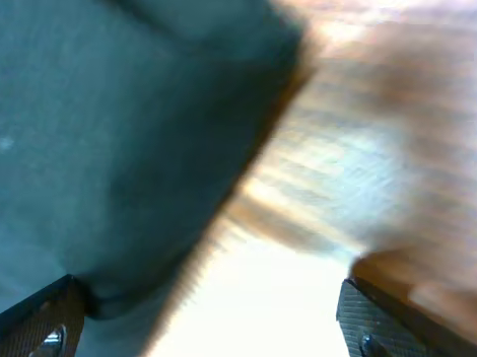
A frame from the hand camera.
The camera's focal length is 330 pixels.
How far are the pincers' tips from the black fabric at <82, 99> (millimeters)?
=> 80 millimeters
